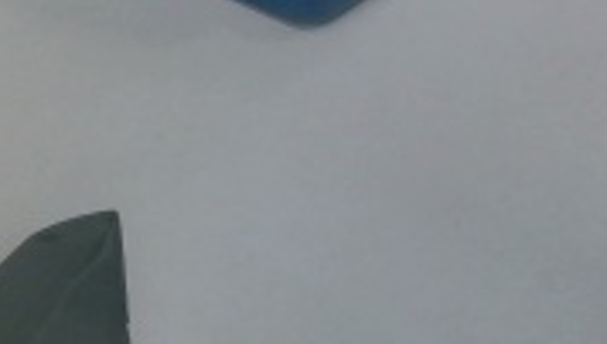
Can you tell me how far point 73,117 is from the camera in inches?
8.45

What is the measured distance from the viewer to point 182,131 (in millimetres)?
206

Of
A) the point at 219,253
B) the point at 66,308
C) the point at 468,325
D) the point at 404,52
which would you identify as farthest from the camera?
the point at 404,52

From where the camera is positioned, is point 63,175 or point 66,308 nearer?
point 66,308

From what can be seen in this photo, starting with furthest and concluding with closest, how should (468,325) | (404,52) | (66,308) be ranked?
1. (404,52)
2. (468,325)
3. (66,308)

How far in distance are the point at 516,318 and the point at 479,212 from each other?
1.19 inches

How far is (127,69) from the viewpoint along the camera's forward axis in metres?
0.23

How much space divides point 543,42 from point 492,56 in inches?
0.65

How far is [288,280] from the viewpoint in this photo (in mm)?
166

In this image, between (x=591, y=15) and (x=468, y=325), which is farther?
(x=591, y=15)

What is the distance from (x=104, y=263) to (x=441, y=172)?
0.12 meters

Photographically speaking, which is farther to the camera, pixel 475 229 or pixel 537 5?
pixel 537 5

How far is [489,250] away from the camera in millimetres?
166

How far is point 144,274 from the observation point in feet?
0.56

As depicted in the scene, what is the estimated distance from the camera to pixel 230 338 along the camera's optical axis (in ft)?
0.51

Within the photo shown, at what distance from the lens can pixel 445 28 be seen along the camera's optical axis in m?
0.23

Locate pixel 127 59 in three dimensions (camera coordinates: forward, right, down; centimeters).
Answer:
(23.2, -5.4, -3.4)

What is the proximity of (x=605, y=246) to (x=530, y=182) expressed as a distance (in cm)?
2.5

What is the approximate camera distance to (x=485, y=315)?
15.4cm

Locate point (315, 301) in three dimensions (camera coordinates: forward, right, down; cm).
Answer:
(16.1, 0.3, 2.8)

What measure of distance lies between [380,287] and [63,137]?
0.10 metres

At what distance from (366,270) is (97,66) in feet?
0.38

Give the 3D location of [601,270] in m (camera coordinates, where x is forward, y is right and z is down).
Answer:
(0.159, 0.065, 0.022)
